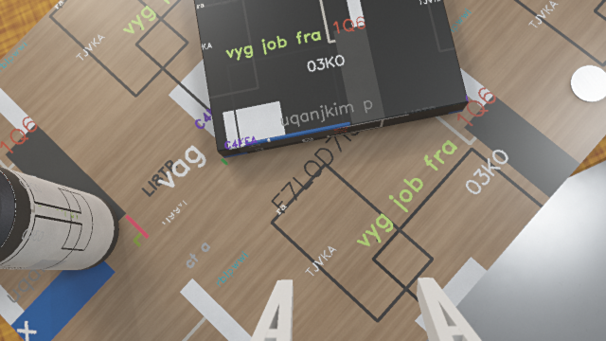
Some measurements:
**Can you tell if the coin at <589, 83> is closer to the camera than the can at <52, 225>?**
No.

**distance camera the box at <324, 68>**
38.5 centimetres.

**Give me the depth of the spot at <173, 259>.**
39.4 centimetres.

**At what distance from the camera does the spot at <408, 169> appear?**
39.2 centimetres.

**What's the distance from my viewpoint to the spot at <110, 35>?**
42.8 centimetres.

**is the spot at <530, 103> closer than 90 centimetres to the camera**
Yes.

